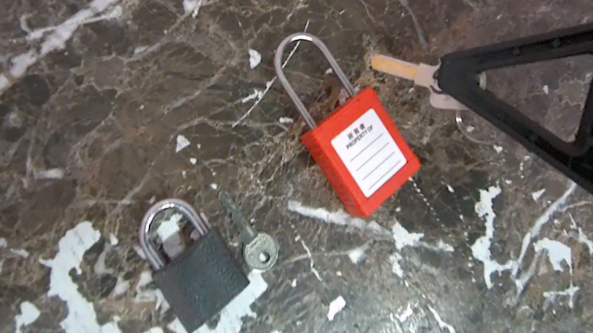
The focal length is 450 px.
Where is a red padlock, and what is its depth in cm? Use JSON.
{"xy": [360, 150], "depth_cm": 21.2}
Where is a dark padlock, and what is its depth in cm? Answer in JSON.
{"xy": [200, 278], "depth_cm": 19.0}
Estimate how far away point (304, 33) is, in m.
0.223
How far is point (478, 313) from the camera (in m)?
0.238
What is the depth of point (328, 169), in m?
0.215
